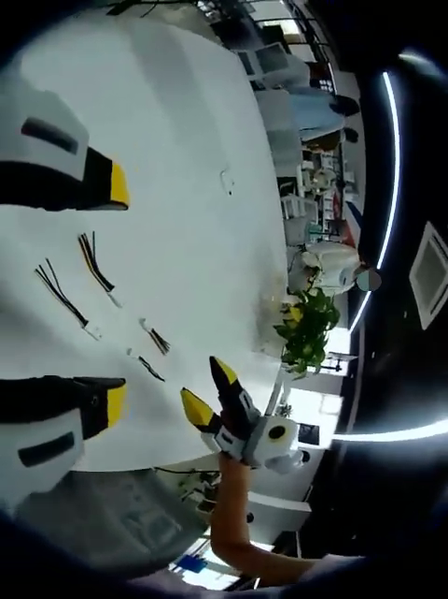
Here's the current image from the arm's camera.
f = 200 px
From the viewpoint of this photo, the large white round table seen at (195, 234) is 12.7 inches away.
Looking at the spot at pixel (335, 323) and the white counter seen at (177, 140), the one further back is the spot at pixel (335, 323).
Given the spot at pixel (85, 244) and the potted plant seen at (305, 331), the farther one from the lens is the potted plant seen at (305, 331).
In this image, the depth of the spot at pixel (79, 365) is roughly 6.4 inches.
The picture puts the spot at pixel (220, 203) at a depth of 15.0 inches.
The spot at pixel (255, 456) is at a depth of 7.5 inches.
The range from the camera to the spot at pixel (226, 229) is 16.7 inches.
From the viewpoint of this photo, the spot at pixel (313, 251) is 55.2 inches away.
